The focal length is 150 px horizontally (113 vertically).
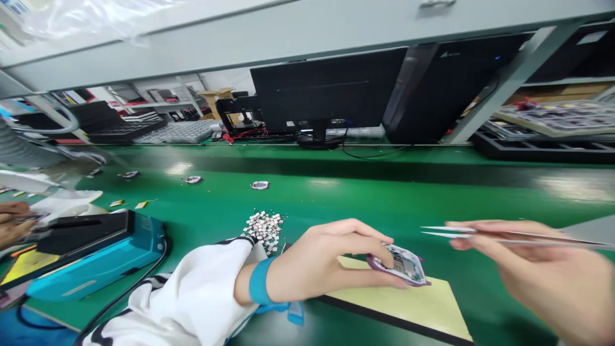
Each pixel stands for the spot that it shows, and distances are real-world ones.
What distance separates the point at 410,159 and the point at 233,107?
29.17 inches

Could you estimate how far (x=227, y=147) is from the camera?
726mm

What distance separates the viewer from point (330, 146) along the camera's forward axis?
2.105 feet

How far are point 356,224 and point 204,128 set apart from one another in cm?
98.2

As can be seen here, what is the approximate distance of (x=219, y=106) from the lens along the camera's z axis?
0.628 meters

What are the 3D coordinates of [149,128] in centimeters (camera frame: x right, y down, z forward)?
(-104.6, -39.2, 89.0)

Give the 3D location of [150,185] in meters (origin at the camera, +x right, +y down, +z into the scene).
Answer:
(-0.567, 0.059, 0.480)

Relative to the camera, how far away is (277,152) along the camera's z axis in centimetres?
68.8

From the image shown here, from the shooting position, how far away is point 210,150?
76.1cm

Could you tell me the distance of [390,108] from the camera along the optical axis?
65.2cm

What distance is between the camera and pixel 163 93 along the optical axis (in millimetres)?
2253

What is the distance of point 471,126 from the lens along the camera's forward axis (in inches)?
22.42

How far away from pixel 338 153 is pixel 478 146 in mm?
467

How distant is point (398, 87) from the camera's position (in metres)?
0.593

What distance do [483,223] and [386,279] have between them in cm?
12.7

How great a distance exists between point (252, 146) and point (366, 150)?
477mm

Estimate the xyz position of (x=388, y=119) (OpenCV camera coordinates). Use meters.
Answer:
(0.321, -0.288, 0.672)
